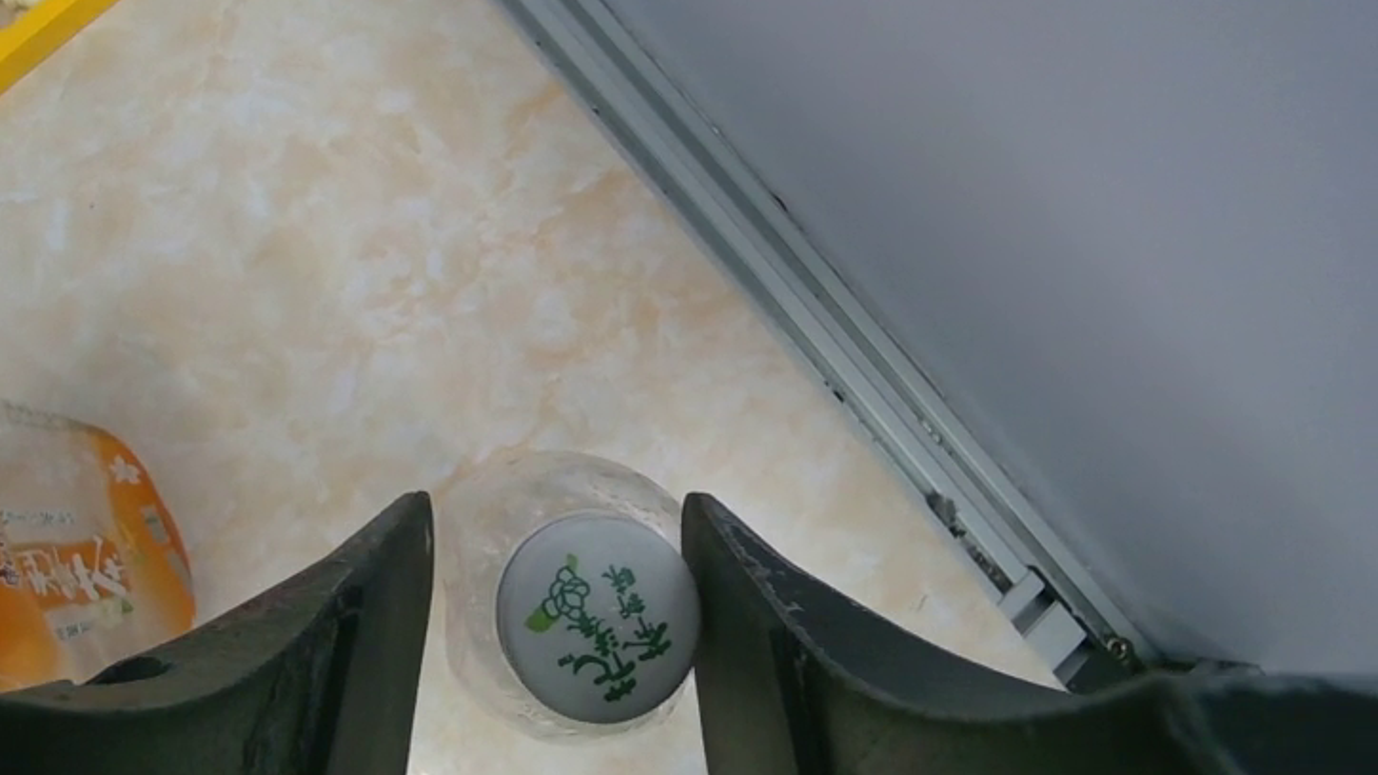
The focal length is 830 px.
> Compute the depth of the white cap in camera coordinates. In inches, please.
4.5
> need width of the white cap
In inches, please.
1.1
